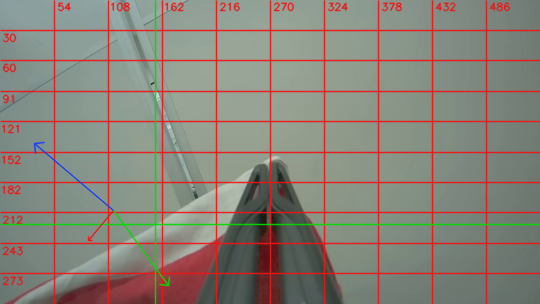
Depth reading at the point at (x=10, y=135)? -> Approximately 0.626 m
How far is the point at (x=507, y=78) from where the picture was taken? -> Approximately 0.487 m
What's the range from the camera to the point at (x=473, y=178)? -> Approximately 0.495 m
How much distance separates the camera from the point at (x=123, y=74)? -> Approximately 0.585 m
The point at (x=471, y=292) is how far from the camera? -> Approximately 0.496 m
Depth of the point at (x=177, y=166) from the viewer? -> Approximately 0.572 m
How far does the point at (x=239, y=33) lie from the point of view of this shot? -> Approximately 0.553 m
